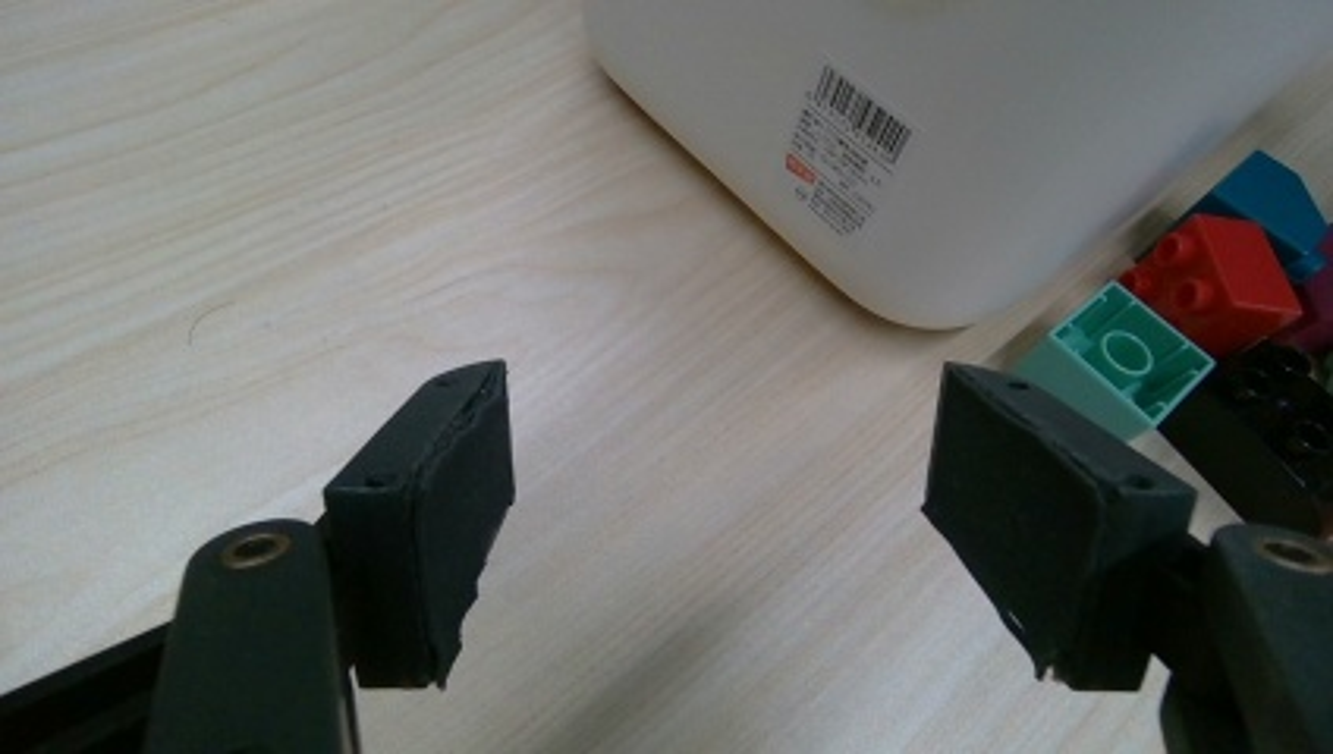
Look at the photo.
### Is the breadth of the label smaller than 38mm? (Y/N)
Y.

